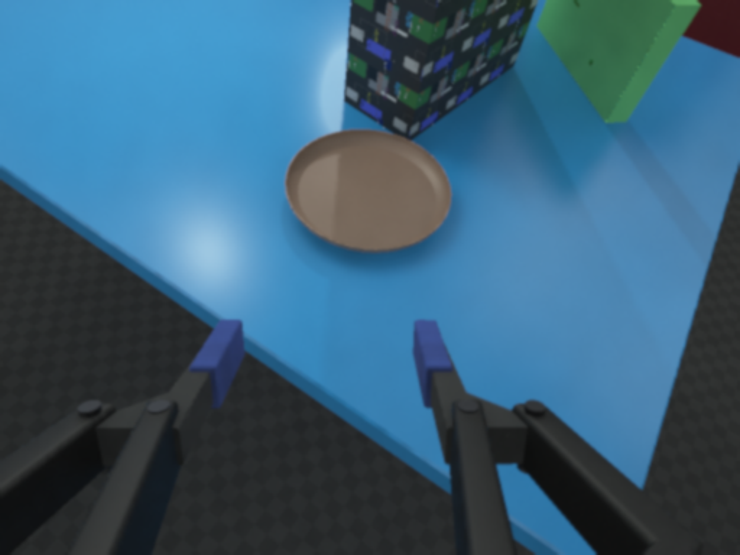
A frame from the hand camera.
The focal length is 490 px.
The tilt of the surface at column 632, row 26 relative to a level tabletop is 90°.
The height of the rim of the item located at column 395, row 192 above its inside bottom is 1.2 cm.
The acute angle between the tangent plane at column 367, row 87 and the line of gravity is 0°.
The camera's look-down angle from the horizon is 55°.
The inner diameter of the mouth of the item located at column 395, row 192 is 14.5 cm.
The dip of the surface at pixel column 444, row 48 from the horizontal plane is 90°.
